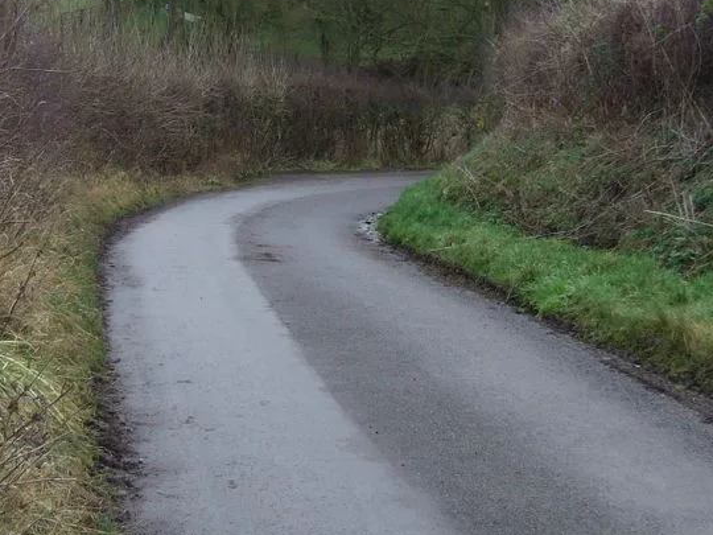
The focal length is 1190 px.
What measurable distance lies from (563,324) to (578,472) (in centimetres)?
432

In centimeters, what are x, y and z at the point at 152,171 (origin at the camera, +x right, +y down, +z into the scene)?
(-513, -243, 2953)

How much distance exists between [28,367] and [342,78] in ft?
114

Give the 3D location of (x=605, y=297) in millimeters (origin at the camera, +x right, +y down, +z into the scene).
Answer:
(2259, 263, 10976)

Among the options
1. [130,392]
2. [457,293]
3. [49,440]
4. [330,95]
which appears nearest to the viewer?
[49,440]

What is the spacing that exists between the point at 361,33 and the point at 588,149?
28.8 m

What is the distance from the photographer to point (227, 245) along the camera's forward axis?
1803 centimetres

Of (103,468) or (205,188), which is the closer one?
(103,468)

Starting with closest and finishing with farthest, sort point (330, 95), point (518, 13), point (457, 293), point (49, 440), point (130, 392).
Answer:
point (49, 440), point (130, 392), point (457, 293), point (518, 13), point (330, 95)

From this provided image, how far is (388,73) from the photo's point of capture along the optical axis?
147 ft

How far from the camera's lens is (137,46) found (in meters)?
31.4

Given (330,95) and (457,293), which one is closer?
(457,293)

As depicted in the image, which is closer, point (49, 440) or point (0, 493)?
point (0, 493)

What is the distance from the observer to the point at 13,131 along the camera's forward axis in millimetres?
13438

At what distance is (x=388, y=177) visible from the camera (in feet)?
121

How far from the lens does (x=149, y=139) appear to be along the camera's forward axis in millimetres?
29548

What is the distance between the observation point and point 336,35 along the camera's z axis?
44896 millimetres

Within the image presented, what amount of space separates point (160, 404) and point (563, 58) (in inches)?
463

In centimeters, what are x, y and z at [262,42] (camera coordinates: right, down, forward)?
(-360, -856, 4458)

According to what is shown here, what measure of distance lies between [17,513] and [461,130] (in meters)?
37.9

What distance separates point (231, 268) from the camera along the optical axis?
15.4 m

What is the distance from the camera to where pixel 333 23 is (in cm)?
4430

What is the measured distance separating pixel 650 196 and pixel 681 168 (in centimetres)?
48
